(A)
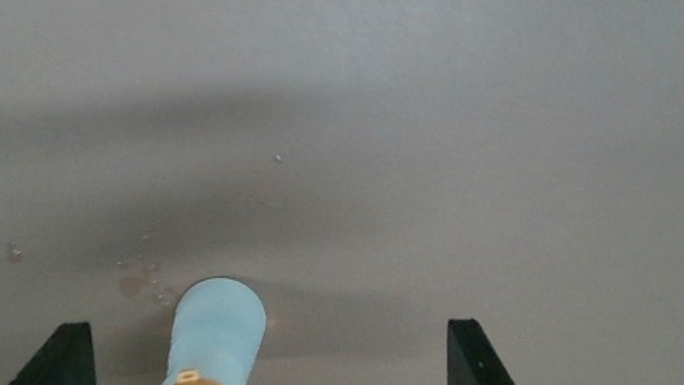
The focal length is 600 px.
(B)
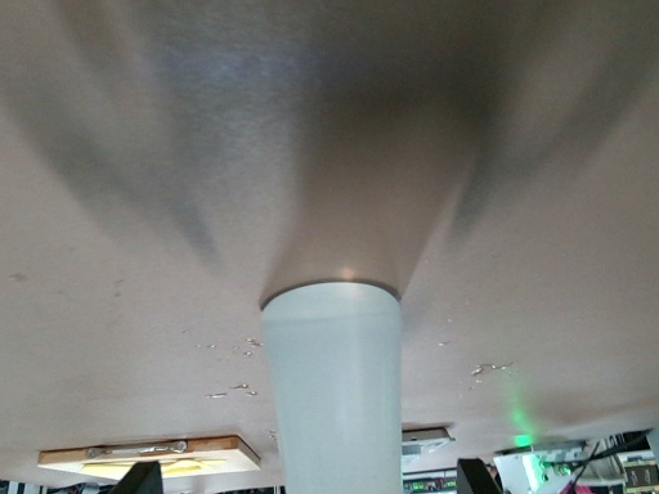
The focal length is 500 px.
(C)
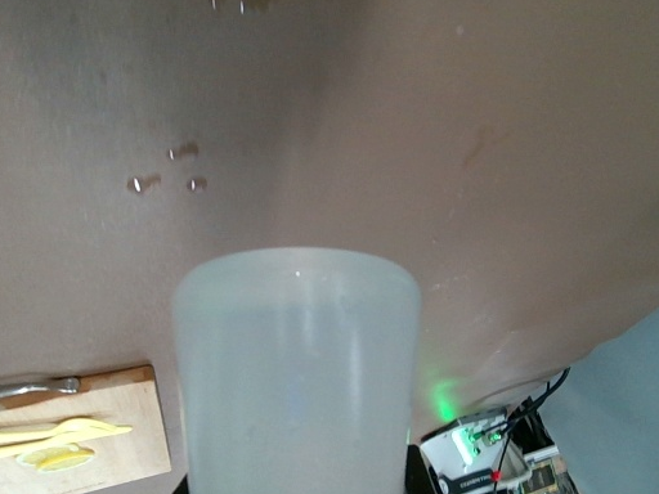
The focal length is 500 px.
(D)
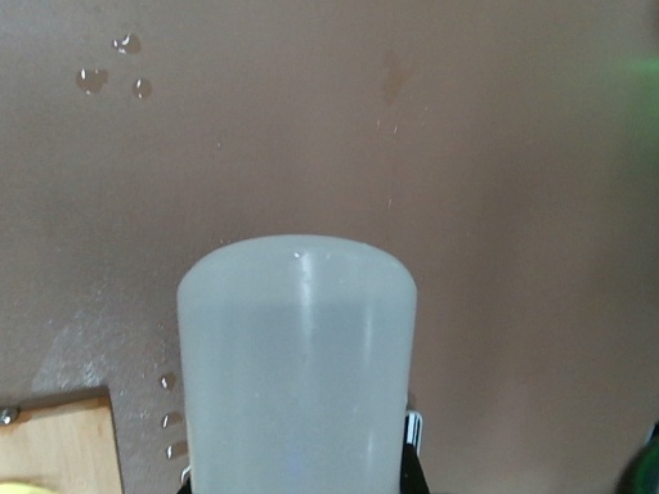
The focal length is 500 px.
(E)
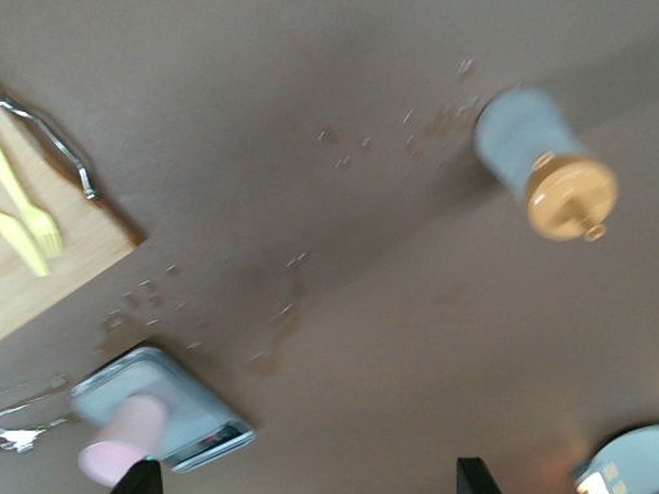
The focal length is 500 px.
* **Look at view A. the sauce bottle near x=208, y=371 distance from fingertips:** 8.4 inches
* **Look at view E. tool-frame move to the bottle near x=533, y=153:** 5.7 inches to the right, 5.1 inches up, 7.8 inches forward
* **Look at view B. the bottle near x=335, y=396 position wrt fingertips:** 0.3 inches to the right, 0.2 inches up, 2.0 inches forward
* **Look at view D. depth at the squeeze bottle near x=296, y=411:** 4.6 inches
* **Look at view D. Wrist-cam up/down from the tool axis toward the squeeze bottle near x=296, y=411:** Up
